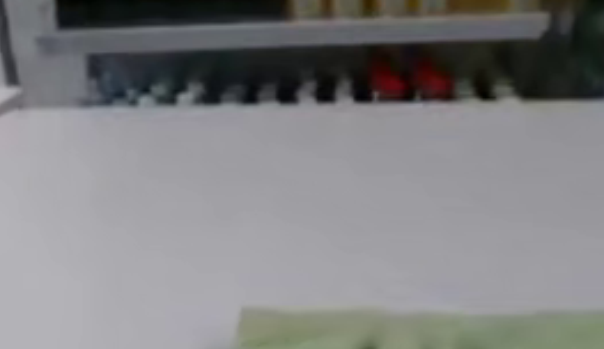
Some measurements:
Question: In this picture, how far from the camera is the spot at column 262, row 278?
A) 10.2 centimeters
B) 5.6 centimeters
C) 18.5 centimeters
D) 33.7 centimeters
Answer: D

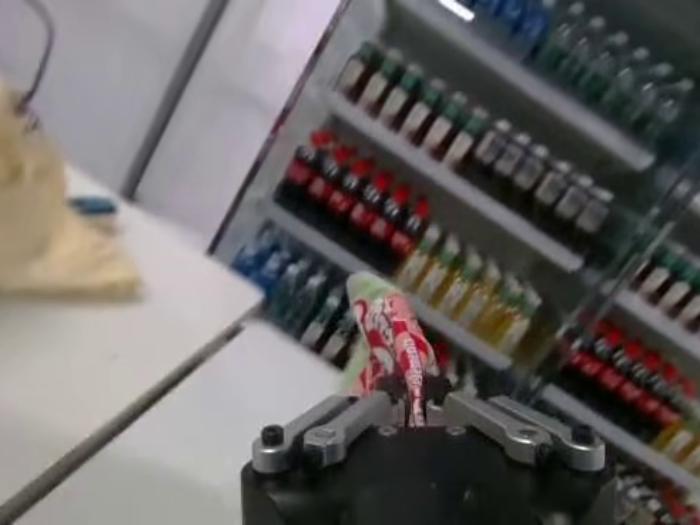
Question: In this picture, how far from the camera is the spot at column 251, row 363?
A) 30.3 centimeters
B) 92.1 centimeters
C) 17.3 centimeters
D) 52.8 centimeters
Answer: D

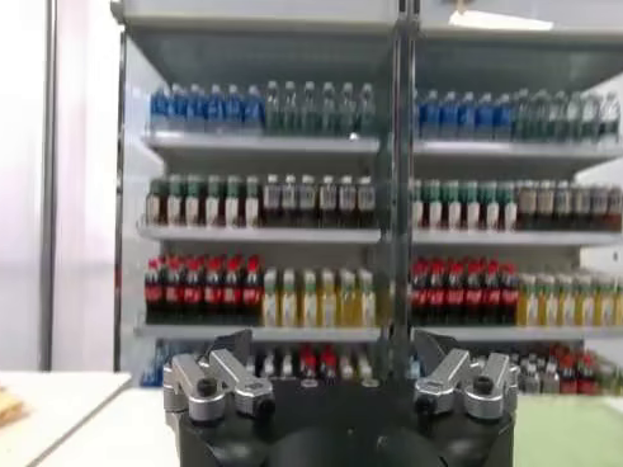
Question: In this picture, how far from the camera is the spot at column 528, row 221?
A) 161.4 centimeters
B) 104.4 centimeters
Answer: A

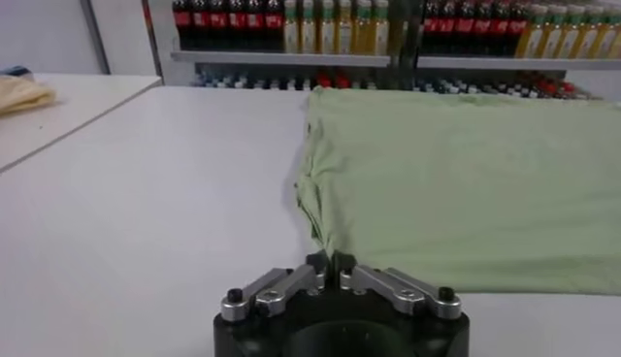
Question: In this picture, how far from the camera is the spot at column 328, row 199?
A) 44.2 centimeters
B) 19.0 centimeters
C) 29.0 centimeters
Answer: C

